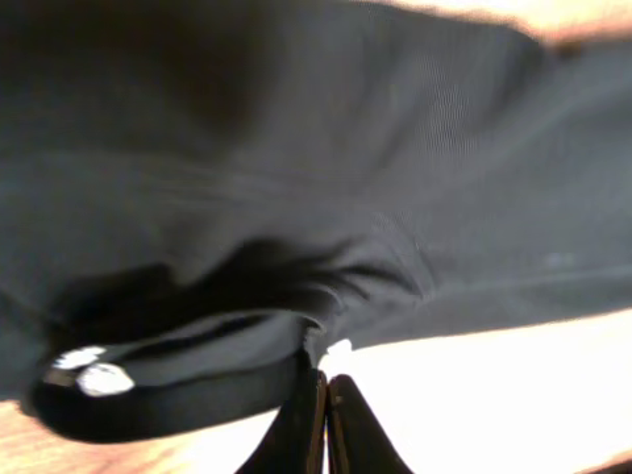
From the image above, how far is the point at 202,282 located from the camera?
185 millimetres

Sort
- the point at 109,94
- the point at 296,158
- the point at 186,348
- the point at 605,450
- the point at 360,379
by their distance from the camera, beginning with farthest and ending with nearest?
the point at 605,450, the point at 360,379, the point at 186,348, the point at 296,158, the point at 109,94

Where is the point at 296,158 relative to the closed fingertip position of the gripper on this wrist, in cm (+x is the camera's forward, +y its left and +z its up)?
(7.0, 0.9, 6.4)

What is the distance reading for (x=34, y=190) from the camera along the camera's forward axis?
0.520ft

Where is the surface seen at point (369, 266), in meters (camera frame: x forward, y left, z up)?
(0.196, -0.025, -0.014)

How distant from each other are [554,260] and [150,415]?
21.2 cm

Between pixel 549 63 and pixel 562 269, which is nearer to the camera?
pixel 549 63

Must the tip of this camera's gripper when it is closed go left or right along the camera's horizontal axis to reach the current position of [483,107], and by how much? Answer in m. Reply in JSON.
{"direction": "right", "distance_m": 0.063}

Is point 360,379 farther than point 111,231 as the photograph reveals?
Yes

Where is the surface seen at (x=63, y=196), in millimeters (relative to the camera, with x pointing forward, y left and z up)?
(161, 94, 15)

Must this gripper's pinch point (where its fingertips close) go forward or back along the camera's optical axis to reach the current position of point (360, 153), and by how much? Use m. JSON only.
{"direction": "forward", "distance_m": 0.073}

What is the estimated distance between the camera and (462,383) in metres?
0.277

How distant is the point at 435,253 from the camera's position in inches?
7.90

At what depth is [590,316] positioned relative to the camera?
0.830 feet

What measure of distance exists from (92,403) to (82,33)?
0.150 metres

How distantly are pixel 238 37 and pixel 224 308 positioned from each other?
0.349 ft

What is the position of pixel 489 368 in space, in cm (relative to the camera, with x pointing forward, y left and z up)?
(27.3, -11.3, -8.5)

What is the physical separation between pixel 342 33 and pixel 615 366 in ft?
0.994

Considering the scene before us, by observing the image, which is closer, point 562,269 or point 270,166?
point 270,166

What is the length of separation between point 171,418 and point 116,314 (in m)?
0.056

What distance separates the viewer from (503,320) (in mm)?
238

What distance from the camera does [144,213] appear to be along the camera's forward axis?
0.555 ft

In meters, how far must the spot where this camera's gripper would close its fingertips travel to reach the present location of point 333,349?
0.128

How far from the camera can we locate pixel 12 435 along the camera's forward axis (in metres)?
0.233

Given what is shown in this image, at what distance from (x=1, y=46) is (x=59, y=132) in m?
0.028

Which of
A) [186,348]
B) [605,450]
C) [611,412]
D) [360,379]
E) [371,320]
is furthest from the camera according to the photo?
[605,450]

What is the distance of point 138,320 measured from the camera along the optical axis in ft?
0.597
